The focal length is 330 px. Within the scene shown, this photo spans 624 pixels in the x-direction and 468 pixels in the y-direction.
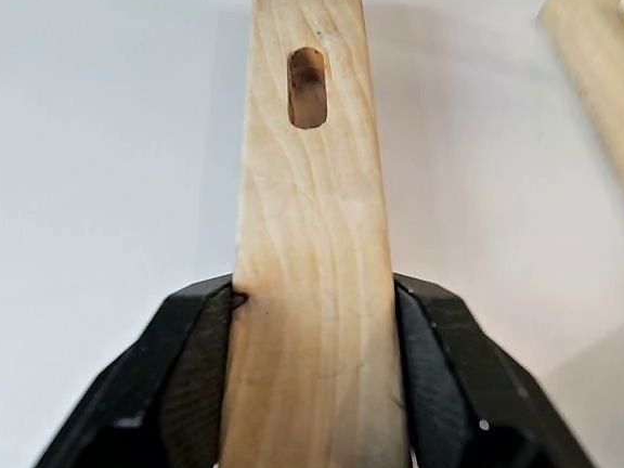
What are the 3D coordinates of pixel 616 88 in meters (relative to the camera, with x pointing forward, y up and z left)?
(0.153, 0.066, -0.138)

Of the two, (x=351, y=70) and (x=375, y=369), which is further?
(x=351, y=70)

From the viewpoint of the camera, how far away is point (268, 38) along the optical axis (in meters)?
0.115

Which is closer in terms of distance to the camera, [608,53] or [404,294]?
[404,294]

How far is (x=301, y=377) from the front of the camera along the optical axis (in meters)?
0.073

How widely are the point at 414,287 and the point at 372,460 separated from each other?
0.039 m

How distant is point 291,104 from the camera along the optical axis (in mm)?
110

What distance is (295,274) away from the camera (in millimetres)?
83

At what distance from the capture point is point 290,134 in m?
0.100

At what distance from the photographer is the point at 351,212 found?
0.090 meters

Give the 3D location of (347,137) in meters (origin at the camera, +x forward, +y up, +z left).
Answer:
(0.100, 0.029, -0.010)

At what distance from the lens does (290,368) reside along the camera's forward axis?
74 millimetres

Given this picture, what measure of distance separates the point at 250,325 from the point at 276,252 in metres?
0.019

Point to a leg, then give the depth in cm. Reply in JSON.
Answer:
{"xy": [315, 248], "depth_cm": 8.6}

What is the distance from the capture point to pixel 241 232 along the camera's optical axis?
0.088m

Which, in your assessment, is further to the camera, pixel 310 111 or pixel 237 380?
pixel 310 111

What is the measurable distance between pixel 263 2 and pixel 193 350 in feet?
0.388

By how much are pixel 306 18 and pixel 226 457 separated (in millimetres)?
132
